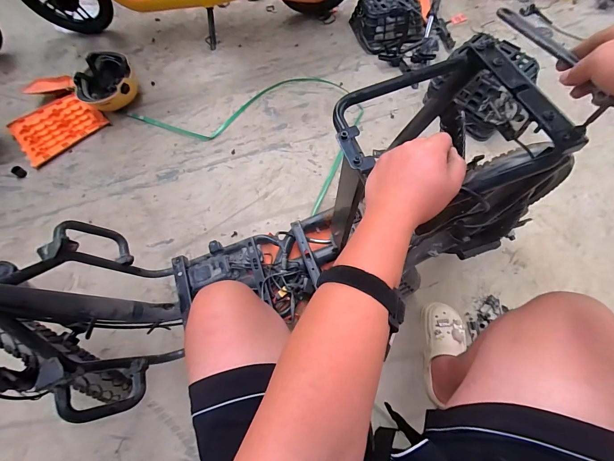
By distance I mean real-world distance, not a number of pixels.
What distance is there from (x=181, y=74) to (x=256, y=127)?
1.595 ft

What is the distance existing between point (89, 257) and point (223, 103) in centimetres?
95.4

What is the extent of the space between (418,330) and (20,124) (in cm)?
172.0

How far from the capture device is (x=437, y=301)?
3.021ft

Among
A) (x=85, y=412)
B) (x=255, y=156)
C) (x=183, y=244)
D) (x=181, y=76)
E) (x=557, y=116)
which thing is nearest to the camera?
(x=557, y=116)

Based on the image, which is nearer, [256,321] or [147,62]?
[256,321]

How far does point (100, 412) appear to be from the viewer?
47.3cm

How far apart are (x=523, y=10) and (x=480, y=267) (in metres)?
1.381

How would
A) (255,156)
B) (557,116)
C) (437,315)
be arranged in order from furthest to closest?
(255,156), (437,315), (557,116)

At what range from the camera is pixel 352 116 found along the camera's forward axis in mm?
1234

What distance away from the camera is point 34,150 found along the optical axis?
119.5 centimetres

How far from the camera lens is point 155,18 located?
1.543 metres

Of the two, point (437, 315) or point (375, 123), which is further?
point (375, 123)

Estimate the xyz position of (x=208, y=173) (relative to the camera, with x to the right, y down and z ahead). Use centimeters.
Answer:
(-37.9, -21.7, 115.1)

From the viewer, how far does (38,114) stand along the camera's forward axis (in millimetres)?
1271

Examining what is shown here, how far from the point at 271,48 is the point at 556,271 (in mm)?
1487

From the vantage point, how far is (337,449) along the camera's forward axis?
19.4cm

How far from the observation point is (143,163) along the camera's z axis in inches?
46.33

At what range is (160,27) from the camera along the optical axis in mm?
1525

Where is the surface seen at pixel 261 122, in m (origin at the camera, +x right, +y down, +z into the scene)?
(-0.190, -0.450, 1.246)

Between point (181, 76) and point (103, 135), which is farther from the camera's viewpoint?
point (181, 76)

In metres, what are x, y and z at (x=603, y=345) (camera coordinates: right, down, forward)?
(0.380, 0.147, 0.385)

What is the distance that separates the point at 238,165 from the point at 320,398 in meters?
1.072
